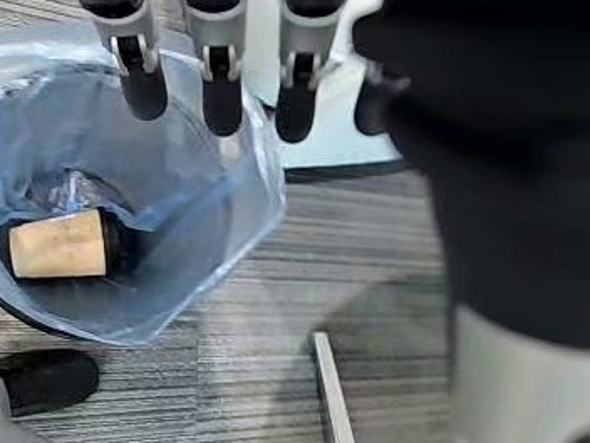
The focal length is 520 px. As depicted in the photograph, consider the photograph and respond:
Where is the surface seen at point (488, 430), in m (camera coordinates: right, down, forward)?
(0.027, 0.030, 0.075)

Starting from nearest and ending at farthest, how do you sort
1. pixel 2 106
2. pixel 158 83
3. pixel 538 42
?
pixel 538 42 → pixel 158 83 → pixel 2 106

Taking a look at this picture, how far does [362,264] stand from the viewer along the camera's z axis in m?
0.77

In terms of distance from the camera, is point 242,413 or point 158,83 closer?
point 158,83

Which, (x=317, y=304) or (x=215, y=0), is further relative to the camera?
(x=317, y=304)

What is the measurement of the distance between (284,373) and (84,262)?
0.31 metres

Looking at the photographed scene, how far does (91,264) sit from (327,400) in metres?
0.35

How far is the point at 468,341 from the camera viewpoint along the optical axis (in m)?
0.07

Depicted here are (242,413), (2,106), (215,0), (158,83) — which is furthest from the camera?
(242,413)

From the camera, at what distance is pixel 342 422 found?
68.5cm

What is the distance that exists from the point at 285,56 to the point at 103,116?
0.43m

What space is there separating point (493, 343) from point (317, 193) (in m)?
0.69

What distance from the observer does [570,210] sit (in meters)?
0.06

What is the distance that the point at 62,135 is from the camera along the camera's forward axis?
1.725ft

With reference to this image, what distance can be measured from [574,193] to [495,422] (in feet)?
0.12

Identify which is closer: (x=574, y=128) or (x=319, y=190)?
(x=574, y=128)

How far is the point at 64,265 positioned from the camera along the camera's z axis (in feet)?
1.68

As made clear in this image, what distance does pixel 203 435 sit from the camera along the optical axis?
2.136 feet

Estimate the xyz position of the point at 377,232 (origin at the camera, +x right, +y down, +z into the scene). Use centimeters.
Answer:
(12.5, 1.6, 78.9)

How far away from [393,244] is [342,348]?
17.6 cm

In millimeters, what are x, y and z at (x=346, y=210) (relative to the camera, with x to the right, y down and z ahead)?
(76, -16, 770)

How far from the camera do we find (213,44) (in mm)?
165

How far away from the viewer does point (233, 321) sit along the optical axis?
682mm
